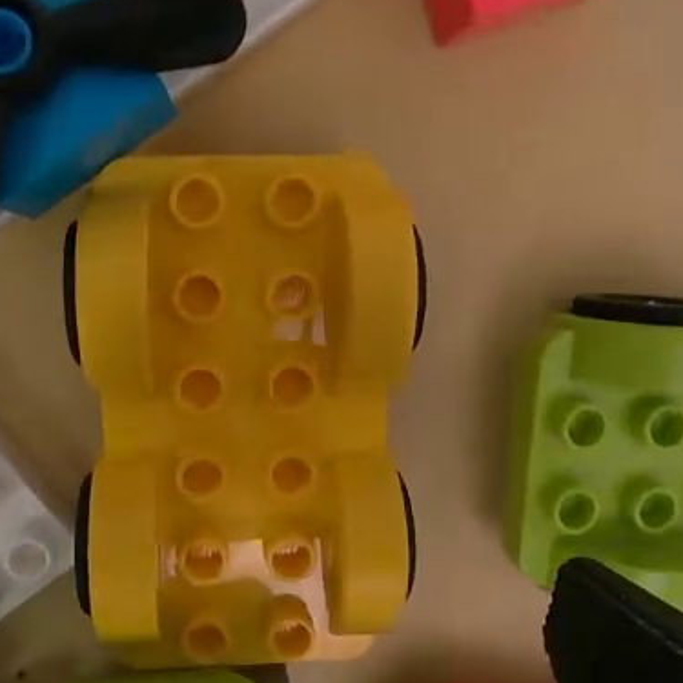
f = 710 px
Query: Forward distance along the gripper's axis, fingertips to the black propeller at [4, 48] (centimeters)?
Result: About 4.3 cm.
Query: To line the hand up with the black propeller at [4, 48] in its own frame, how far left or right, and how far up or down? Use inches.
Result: 1.4 in to the left / 2.6 in up.
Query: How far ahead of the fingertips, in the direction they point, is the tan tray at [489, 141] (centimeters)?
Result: About 8.3 cm.
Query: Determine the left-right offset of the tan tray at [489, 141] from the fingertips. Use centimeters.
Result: 5.1 cm to the right.
